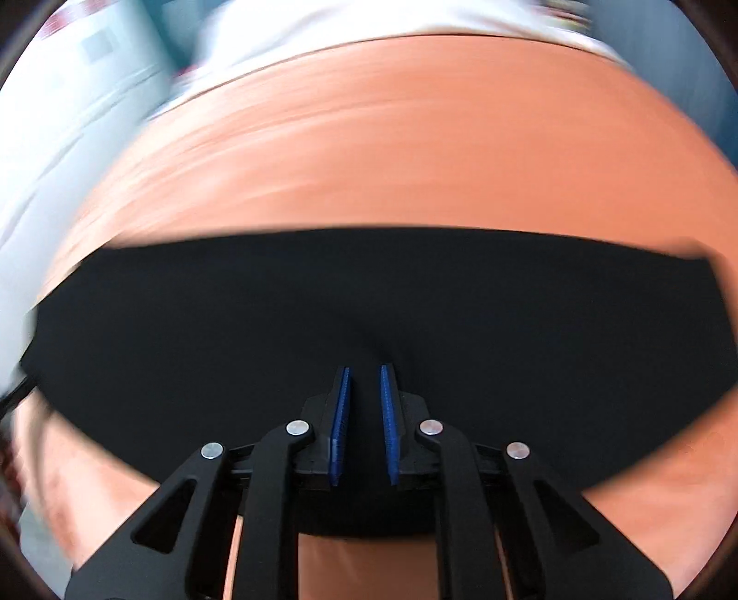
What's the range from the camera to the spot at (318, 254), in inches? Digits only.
6.7

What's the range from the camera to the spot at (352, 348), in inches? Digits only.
5.4

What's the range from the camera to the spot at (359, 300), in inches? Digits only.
5.8

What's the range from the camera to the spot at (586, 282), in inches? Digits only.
5.1

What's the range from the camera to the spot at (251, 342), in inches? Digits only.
5.8

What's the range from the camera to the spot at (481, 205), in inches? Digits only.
6.9

